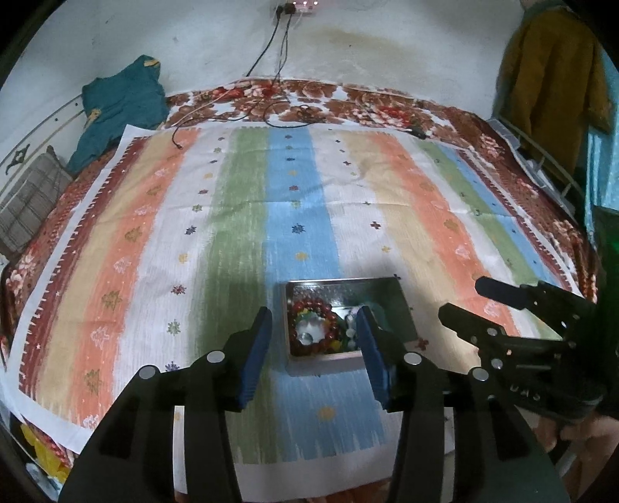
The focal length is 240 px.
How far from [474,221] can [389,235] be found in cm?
27.7

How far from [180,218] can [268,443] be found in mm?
391

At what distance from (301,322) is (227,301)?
10.4 cm

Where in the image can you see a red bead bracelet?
[315, 329]

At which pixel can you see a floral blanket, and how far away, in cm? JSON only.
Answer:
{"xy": [348, 101], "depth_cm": 82.5}

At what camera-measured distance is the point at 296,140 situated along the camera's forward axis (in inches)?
24.24

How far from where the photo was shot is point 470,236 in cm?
45.4

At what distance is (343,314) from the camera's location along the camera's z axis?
12.31 inches

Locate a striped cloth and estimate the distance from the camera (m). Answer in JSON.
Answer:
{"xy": [270, 201], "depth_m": 0.446}

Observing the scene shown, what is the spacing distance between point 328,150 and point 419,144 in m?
0.386

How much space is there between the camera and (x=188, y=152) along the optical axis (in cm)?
54.0

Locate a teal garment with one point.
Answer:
[119, 104]

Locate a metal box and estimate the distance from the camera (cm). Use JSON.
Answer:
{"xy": [391, 288], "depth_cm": 29.3}

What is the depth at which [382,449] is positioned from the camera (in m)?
0.190

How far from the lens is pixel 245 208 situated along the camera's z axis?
0.426m

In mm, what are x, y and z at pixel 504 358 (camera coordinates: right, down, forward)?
(105, 57, 90)

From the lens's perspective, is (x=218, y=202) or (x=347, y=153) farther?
(x=347, y=153)

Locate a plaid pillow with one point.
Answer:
[27,201]

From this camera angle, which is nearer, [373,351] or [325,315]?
[373,351]

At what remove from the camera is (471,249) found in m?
0.430

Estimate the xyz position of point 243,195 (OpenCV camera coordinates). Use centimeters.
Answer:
(-13.8, -11.8, 44.8)

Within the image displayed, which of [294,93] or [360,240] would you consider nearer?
[360,240]

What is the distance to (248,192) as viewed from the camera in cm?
45.8
